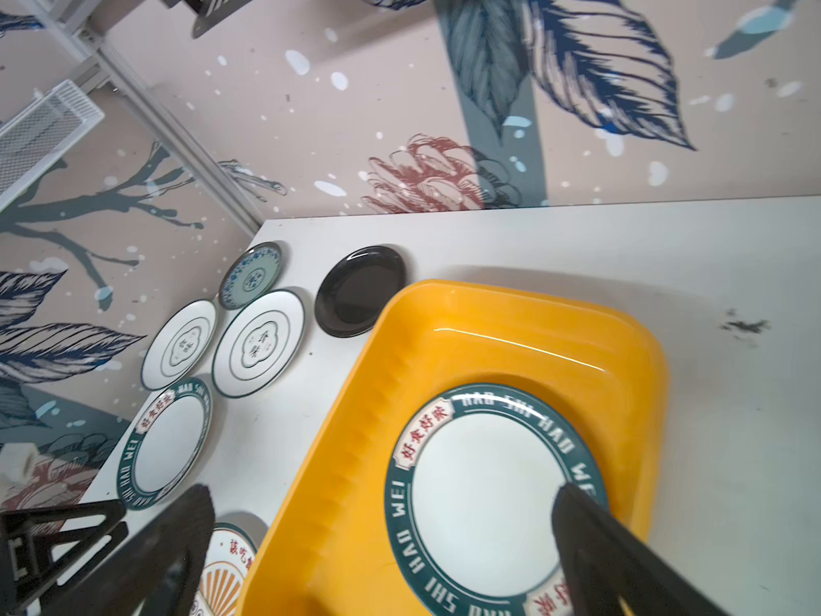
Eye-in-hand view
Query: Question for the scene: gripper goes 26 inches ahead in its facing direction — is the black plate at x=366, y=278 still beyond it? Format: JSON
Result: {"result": false}
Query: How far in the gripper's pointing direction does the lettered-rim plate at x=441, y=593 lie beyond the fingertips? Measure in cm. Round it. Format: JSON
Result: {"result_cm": 8}
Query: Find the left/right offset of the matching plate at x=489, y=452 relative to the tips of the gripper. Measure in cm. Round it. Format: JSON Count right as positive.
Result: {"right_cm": 9}
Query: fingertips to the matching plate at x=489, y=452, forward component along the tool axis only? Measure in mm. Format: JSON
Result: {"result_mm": 158}
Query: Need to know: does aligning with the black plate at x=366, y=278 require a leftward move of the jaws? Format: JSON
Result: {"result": true}
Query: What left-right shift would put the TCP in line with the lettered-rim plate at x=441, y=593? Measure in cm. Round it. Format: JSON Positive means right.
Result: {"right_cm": 4}
